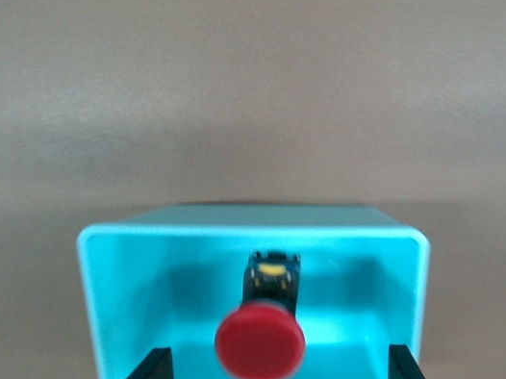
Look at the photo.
Figure out the distance from the fingertips to the red button @ (259, 338).
Answer:
0.8 inches
Exercise: find the lateral displacement from the fingertips to the cyan box @ (163, 268).
Answer:
Left by 2.9 inches
what depth is the cyan box @ (163, 268) at
Answer:
8.5 inches
